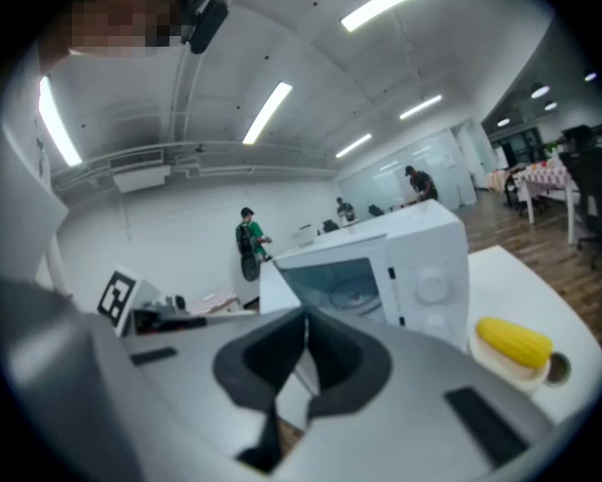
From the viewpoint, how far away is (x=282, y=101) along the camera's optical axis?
2371 mm

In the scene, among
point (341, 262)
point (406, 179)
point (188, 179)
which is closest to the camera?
point (341, 262)

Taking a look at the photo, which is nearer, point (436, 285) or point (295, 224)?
point (436, 285)

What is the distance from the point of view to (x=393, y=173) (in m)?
4.03

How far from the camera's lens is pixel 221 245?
2771 millimetres

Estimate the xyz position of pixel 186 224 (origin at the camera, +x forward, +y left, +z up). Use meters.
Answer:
(2.430, 2.219, 0.307)

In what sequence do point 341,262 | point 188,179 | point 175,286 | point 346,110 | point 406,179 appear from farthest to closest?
point 406,179 → point 346,110 → point 188,179 → point 175,286 → point 341,262

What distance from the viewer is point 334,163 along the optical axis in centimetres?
549.3

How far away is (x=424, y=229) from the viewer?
0.14 meters

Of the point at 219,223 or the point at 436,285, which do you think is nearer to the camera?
the point at 436,285

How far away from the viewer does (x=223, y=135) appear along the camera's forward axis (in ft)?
8.64

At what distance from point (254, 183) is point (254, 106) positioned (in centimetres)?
179.6

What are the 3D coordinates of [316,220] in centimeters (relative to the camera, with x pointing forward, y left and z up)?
(450.7, -47.0, 63.8)

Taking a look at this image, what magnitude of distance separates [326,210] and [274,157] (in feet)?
7.96

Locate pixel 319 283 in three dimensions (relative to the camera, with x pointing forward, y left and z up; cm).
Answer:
(56.4, -7.4, -17.0)

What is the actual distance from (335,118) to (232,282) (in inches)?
197.40

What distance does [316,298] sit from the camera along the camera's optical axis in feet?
1.70

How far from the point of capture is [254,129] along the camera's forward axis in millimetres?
1899

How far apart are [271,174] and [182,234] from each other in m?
2.66

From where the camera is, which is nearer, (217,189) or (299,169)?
(217,189)

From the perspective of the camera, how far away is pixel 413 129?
3079 millimetres

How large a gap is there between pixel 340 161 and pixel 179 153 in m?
5.30

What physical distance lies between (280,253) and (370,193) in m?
3.84
